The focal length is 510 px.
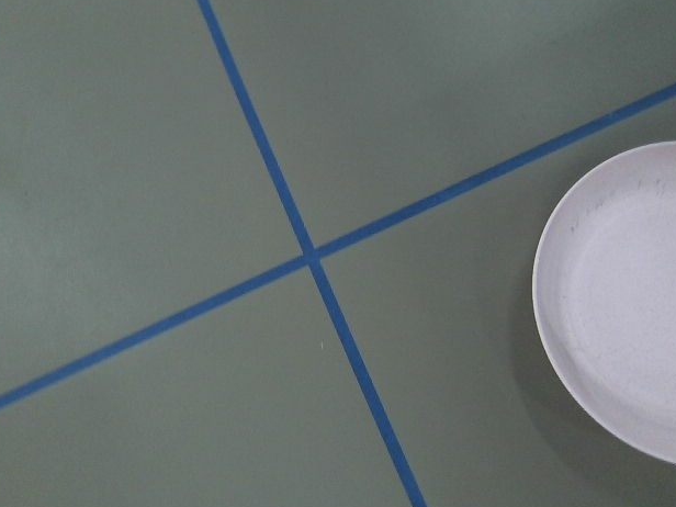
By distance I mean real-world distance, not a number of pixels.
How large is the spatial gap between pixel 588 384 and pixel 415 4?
0.342 meters

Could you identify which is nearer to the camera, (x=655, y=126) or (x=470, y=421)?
(x=470, y=421)

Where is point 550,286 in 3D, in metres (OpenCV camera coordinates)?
(0.159, 0.025, 0.382)

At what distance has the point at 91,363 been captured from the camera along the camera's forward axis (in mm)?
418

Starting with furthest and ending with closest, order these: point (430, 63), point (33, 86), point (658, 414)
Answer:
point (33, 86), point (430, 63), point (658, 414)

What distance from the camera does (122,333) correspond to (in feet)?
1.379

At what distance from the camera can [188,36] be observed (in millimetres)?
465

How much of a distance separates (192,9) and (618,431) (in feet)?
1.610

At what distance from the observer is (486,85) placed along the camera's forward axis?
429 mm

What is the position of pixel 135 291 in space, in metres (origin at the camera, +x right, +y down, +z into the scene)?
(-0.169, 0.032, 0.426)

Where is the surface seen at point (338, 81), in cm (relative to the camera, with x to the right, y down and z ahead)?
(0.1, -14.9, 44.2)

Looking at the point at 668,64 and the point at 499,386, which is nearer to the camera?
the point at 499,386

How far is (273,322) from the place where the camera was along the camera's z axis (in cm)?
41.0

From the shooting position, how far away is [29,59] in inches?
18.78

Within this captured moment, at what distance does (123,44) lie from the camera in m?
0.470

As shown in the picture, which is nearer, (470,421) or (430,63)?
(470,421)

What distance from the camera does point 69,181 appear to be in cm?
45.0

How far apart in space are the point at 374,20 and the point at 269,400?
335 millimetres

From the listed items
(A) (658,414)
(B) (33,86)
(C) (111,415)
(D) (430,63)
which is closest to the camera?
(A) (658,414)

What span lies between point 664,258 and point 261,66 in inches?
14.35

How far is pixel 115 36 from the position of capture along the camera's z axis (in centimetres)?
47.2

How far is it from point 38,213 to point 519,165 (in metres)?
0.413

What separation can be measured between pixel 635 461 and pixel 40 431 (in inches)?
18.03
